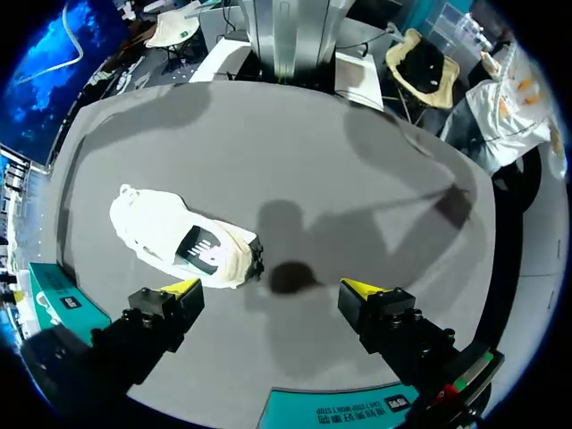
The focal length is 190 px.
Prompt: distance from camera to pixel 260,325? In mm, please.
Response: 270 millimeters

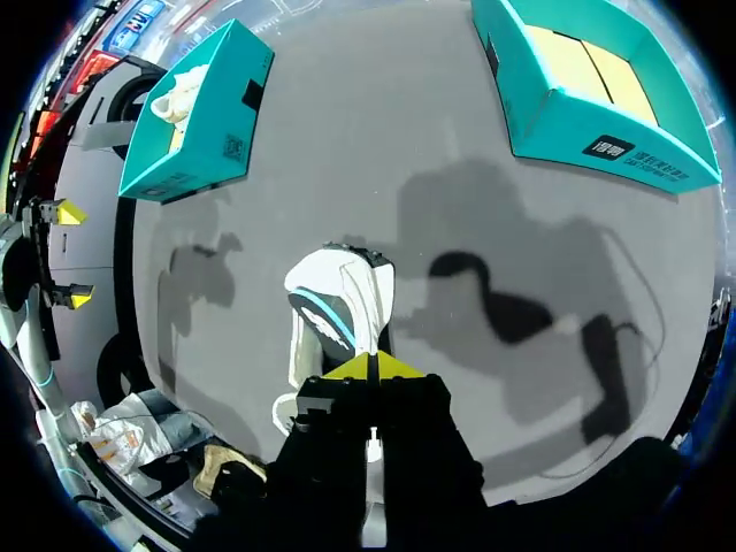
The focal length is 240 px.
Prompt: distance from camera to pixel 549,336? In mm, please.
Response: 233 millimeters

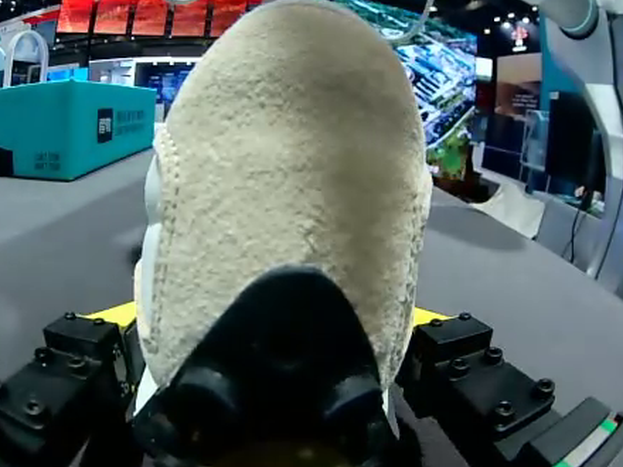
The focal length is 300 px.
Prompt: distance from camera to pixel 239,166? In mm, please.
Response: 58 millimeters

